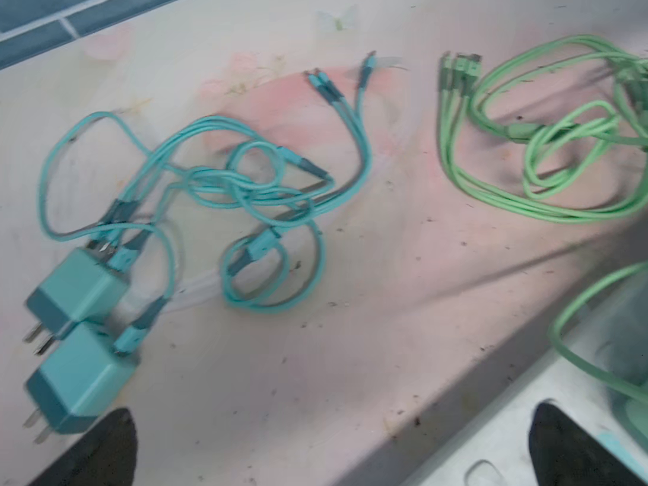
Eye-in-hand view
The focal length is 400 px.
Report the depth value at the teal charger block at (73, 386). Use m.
0.231 metres.
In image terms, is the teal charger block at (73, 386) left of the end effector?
Yes.
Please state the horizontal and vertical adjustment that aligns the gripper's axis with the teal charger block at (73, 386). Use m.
0.146 metres left / 0.109 metres down.
